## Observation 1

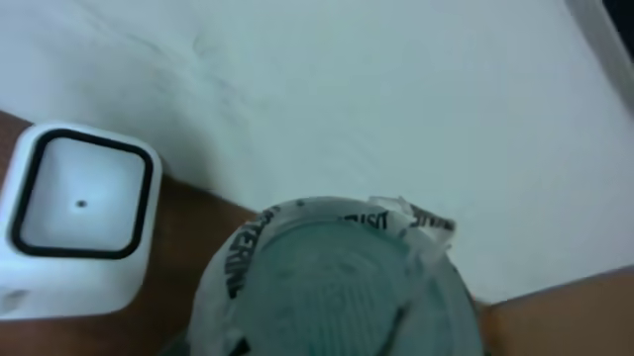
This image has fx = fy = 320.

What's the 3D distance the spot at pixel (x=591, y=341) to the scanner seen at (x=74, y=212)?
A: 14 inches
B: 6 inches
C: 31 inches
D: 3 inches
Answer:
C
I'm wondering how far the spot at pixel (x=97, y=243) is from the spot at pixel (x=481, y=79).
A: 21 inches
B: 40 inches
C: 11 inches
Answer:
C
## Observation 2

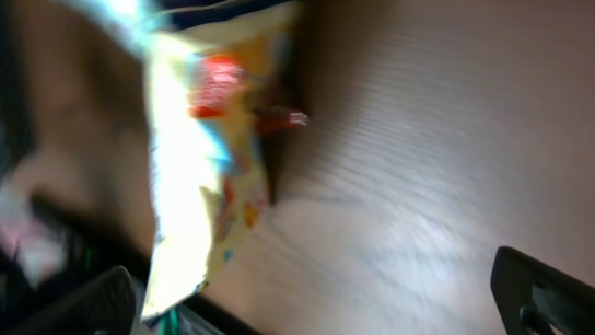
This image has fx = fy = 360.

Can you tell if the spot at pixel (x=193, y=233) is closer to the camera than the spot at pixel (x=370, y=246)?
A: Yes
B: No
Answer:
A
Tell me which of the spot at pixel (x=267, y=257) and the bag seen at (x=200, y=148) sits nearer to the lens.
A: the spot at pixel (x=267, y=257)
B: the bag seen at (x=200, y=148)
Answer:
B
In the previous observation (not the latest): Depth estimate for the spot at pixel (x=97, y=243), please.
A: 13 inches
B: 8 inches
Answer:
B
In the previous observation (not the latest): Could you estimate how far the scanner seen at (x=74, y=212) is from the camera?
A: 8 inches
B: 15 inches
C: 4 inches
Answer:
A
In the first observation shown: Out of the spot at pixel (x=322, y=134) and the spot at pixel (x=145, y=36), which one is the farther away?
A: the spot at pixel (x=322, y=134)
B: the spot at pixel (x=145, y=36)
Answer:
A
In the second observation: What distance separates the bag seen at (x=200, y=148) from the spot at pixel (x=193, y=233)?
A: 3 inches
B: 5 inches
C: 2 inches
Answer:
C
